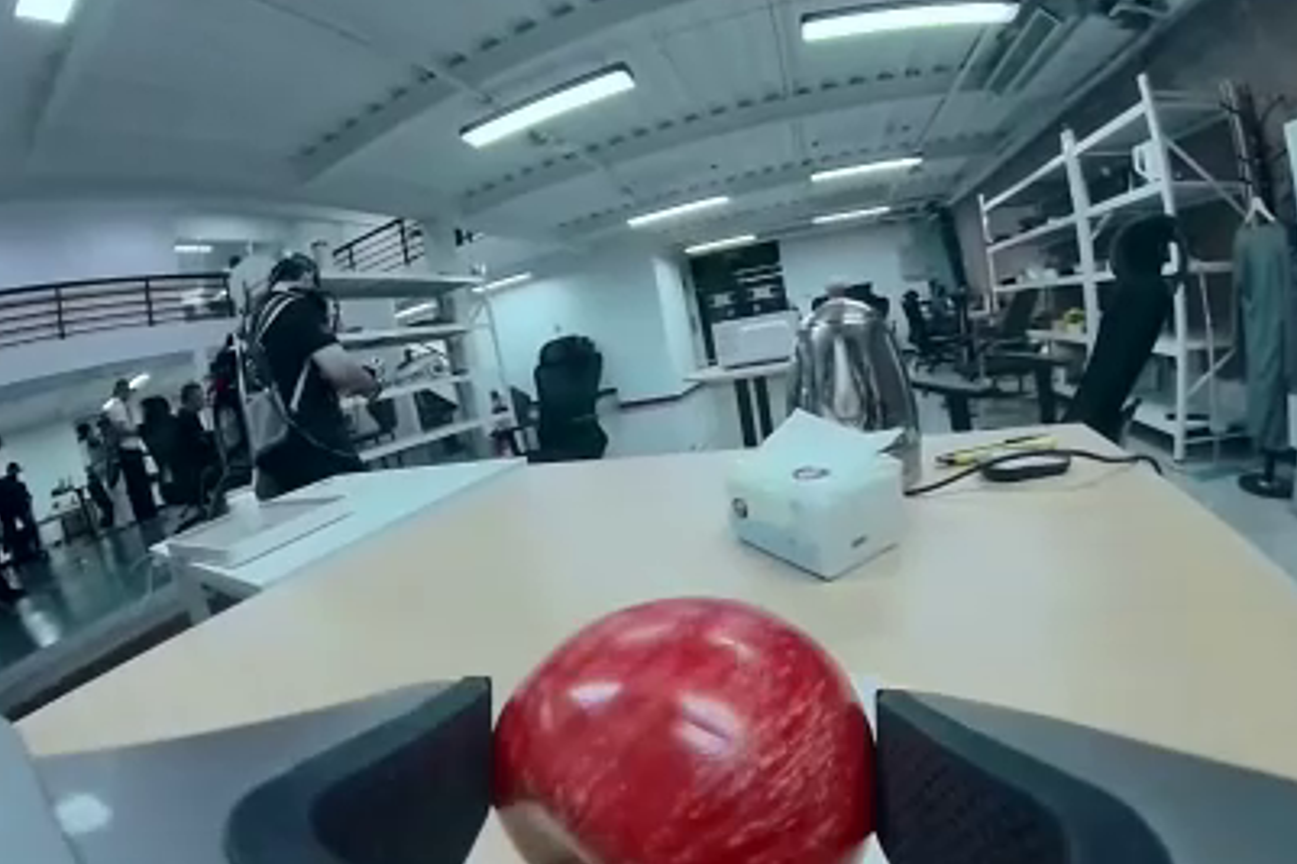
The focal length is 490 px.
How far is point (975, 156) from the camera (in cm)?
430.4
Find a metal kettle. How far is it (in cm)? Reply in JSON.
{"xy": [852, 367], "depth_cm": 47.8}
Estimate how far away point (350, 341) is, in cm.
287.4
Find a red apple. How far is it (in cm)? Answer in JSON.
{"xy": [687, 755], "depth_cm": 6.6}
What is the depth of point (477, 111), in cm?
292.5
